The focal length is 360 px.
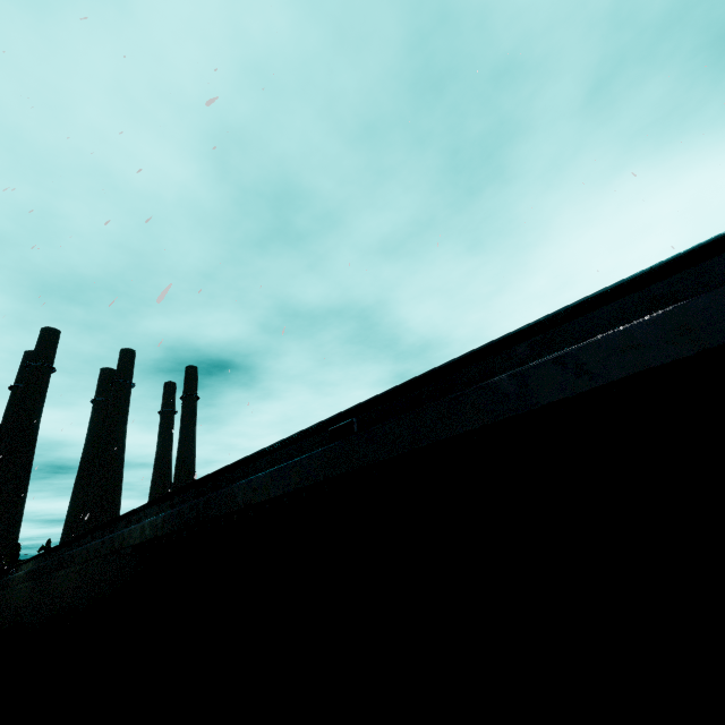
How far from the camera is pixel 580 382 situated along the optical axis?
34.4 inches

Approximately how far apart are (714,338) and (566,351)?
267 mm

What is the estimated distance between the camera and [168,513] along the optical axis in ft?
6.79

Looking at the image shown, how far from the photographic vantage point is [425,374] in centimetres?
117

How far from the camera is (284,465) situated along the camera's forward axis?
151 cm

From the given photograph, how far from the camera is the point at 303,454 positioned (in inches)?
60.2

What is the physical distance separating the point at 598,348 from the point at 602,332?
0.25 feet

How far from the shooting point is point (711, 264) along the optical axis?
81 centimetres

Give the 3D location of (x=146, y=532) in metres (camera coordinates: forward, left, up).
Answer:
(2.18, 1.30, -1.03)

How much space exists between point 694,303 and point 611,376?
8.6 inches

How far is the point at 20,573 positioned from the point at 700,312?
5.87m

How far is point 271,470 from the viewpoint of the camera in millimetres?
1560

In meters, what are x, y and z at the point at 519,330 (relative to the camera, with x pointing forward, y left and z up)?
(1.00, -0.43, 0.09)

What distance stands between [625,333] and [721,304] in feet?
0.55

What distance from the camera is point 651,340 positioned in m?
0.80

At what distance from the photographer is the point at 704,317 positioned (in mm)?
756

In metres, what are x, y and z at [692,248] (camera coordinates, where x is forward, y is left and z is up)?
(0.80, -0.73, 0.25)
